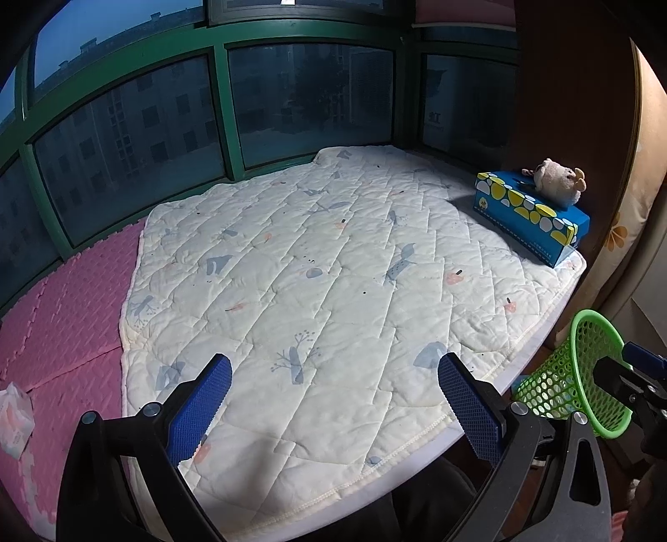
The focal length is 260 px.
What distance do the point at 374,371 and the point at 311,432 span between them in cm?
8.6

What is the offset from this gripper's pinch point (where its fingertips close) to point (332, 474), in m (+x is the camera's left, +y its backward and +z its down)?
(0.000, -0.039, 0.123)

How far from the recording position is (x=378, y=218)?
453 millimetres

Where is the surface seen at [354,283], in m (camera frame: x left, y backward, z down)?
(-0.029, -0.333, 0.000)

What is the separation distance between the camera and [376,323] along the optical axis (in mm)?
285

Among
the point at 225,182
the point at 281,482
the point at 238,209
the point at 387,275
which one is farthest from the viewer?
the point at 225,182

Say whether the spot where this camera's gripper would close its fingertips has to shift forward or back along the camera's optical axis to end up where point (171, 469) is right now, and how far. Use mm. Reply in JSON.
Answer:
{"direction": "back", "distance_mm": 92}

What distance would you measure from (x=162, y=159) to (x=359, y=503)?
80.3 cm

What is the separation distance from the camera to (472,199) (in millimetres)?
514

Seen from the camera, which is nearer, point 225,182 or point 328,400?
point 328,400

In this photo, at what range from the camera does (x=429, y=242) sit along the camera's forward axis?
393 mm

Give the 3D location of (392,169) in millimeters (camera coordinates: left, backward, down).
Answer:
(-166, -644, -315)

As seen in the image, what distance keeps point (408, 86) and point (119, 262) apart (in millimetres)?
1018

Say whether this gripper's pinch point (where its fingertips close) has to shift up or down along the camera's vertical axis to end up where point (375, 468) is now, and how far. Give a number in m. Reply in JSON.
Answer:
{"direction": "down", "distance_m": 0.120}

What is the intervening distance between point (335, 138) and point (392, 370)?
76.5cm

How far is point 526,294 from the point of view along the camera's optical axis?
294 mm

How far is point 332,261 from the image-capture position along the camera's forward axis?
370 mm

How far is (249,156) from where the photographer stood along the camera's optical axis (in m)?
0.66

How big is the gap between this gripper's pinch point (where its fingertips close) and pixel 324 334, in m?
0.15

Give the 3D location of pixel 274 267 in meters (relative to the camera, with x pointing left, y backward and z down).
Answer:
(0.083, -0.364, -0.023)

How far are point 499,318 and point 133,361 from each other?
46.3 cm

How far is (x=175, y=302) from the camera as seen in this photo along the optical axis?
316mm

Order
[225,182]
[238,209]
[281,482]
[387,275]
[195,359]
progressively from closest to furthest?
1. [281,482]
2. [195,359]
3. [387,275]
4. [238,209]
5. [225,182]

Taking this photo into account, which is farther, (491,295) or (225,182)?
(225,182)

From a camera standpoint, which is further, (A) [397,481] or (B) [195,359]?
(B) [195,359]

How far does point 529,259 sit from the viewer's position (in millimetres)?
346

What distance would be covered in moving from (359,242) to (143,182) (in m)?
0.62
